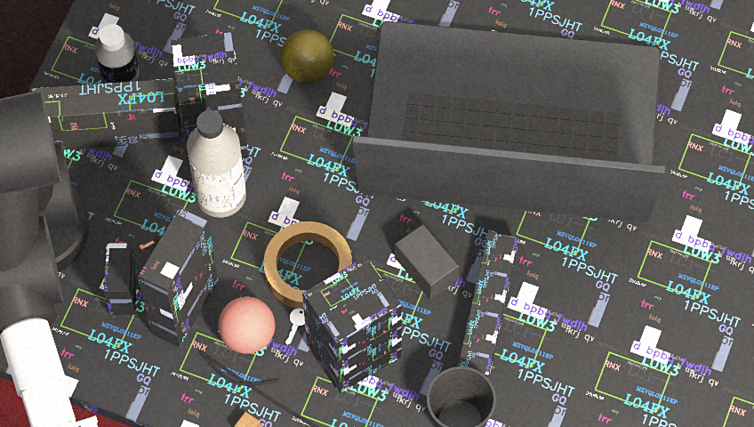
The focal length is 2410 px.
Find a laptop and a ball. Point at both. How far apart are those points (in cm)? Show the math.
Laptop: at (512, 115), depth: about 296.5 cm
Ball: at (307, 56), depth: about 294.3 cm
Offset in the image plane: about 26.2 cm
Depth offset = 296.5 - 294.3 = 2.2 cm
Distance = sqrt(offset in the image plane^2 + depth offset^2) = sqrt(26.2^2 + 2.2^2) = 26.3 cm
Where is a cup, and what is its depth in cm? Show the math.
Location: (461, 398)
Opposite edges: (427, 396), (495, 396)
Size in pixels = 495 - 427 = 68 px
True size: about 7.8 cm
Distance from the camera = focal length * true size / size in pixels = 2410 * 7.8 / 68 = 276.4 cm
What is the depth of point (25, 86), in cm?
350.1
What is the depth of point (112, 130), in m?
2.923
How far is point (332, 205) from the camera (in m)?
2.928
